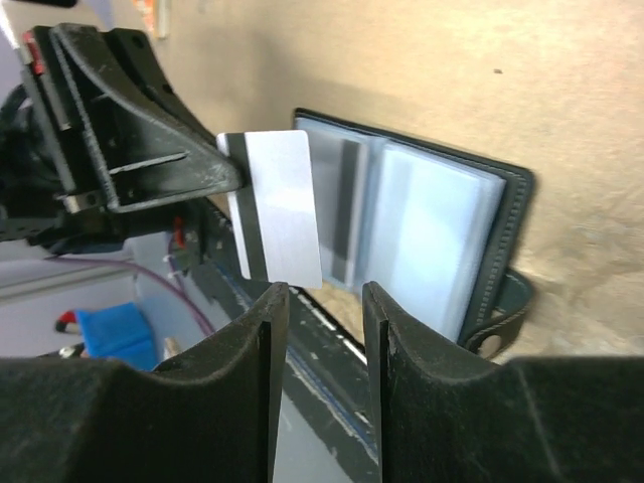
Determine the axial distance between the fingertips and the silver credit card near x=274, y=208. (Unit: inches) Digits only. 2.6
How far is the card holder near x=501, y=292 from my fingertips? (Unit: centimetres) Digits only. 7.8
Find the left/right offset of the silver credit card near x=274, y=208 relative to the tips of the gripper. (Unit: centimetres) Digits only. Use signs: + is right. -2.8
